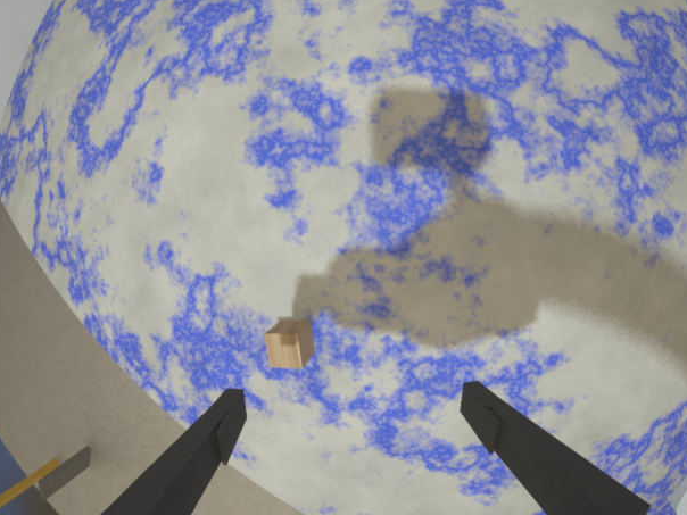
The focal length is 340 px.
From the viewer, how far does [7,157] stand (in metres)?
0.328

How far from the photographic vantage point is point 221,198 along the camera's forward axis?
0.253m

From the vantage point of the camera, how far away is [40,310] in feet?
4.593

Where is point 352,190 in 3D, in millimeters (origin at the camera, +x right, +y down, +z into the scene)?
(6, -46, 232)

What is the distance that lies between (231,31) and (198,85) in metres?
0.056

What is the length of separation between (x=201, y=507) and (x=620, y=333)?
192.6 centimetres

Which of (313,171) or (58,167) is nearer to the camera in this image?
(313,171)

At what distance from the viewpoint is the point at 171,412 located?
0.985 feet

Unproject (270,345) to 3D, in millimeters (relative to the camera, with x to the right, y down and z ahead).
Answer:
(-51, 61, 227)

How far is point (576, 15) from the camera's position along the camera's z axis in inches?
6.87

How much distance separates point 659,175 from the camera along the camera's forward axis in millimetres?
179

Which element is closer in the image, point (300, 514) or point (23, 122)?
point (23, 122)

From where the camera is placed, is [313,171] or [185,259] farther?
[185,259]

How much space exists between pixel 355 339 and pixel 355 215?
0.297 feet

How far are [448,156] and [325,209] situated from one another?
0.306ft

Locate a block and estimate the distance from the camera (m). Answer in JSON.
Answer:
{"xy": [289, 343], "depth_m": 0.224}

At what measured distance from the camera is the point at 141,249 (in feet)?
0.912

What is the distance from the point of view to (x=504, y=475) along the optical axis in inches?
9.30
